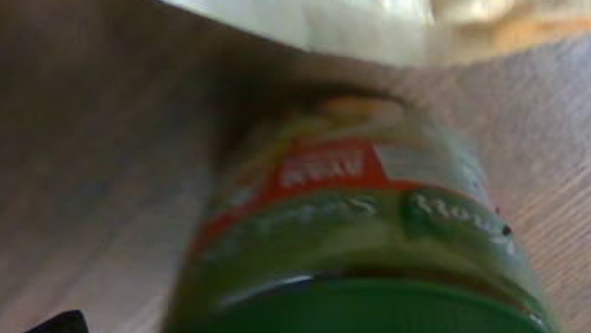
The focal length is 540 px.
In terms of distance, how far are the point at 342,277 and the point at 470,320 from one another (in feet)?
0.051

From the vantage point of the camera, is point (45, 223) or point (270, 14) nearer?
point (270, 14)

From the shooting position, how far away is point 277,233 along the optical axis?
0.077 m

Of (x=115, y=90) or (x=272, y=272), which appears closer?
(x=272, y=272)

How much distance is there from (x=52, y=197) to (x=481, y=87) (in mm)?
103

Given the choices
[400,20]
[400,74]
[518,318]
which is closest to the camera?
[518,318]

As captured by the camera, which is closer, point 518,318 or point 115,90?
point 518,318

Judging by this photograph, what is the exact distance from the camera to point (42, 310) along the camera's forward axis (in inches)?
6.14

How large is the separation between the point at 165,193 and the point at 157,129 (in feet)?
0.057

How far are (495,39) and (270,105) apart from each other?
0.175 ft

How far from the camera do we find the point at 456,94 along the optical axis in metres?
0.117

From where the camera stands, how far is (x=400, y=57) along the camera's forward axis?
3.33 inches

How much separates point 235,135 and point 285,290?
64 millimetres

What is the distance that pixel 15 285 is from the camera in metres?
0.152

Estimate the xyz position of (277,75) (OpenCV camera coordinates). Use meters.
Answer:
(-0.003, -0.020, 0.118)

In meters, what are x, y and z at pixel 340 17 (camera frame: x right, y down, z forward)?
(0.007, -0.024, 0.084)

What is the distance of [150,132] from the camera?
0.417 ft

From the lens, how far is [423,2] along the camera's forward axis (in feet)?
0.282

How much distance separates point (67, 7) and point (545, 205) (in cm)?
11.7

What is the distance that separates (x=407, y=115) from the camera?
0.111m

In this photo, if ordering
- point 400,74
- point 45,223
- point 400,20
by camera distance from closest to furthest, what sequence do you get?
1. point 400,20
2. point 400,74
3. point 45,223

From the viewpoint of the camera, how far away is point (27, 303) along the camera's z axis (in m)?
0.155

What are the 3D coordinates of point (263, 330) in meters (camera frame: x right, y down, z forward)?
(-0.003, 0.018, 0.063)
